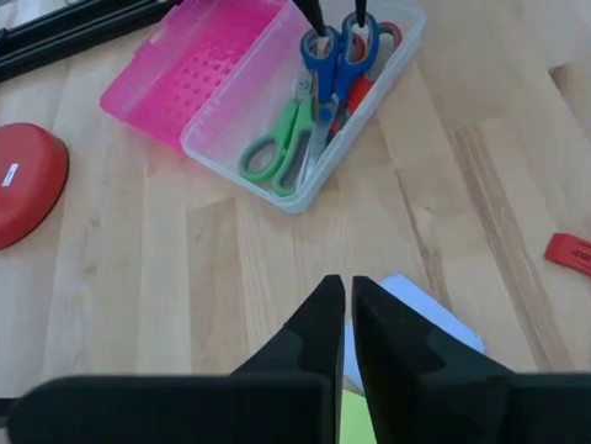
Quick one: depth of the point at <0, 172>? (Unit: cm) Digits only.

42.2

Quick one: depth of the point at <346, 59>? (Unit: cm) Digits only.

35.0

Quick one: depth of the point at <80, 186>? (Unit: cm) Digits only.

42.0

